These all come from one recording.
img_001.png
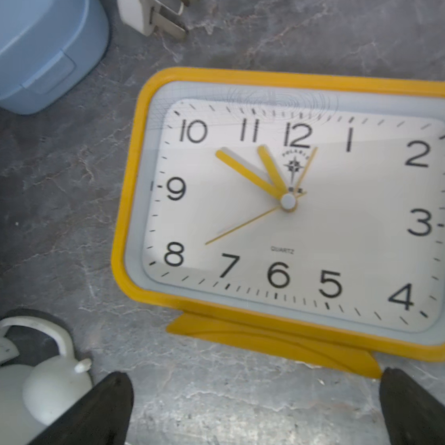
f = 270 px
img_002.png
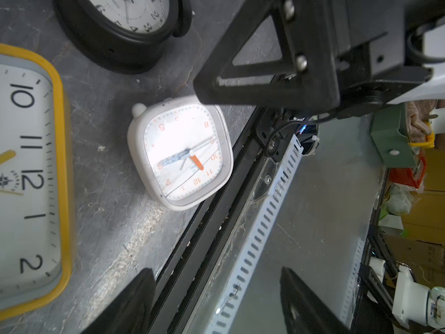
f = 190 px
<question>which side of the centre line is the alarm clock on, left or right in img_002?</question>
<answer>Left.</answer>
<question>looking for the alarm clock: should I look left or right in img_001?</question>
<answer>Right.</answer>
